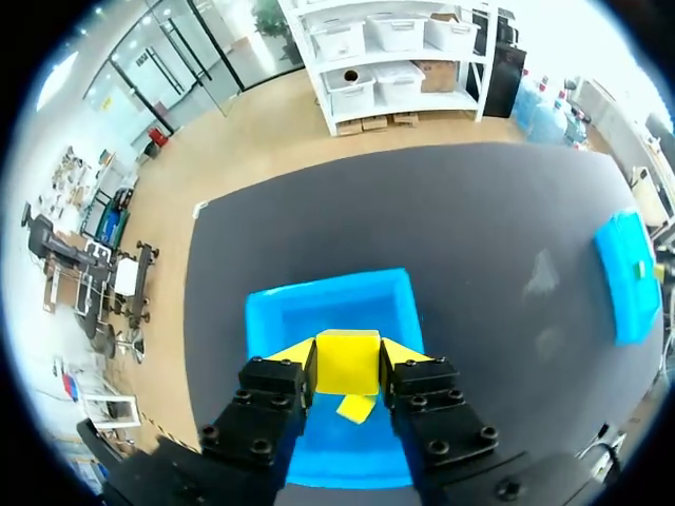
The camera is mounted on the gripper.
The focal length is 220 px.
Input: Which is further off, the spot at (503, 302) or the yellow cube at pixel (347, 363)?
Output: the spot at (503, 302)
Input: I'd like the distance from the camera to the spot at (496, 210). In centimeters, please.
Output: approximately 26.8 cm
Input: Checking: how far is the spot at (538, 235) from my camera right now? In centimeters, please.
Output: approximately 24.1 cm
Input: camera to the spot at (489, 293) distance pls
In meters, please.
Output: approximately 0.235 m
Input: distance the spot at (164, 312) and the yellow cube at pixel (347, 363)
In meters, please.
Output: approximately 1.808 m
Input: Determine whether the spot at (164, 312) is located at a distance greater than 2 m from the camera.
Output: no
